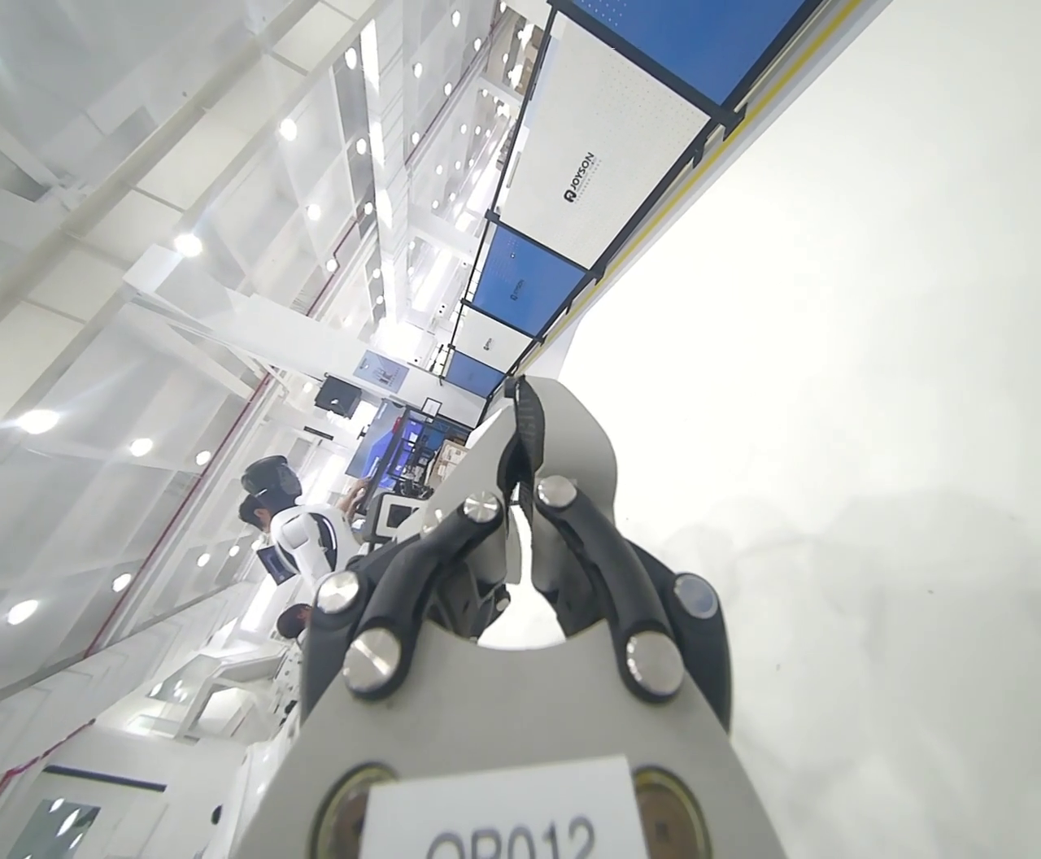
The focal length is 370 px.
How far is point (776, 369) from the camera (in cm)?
22.1
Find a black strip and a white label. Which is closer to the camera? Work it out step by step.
Black strip: pixel (117, 779), depth: about 410.8 cm
White label: pixel (576, 809), depth: about 4.6 cm
Depths: 4.6 < 410.8
Closer to the camera: white label
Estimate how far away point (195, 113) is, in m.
3.756
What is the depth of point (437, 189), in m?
5.936
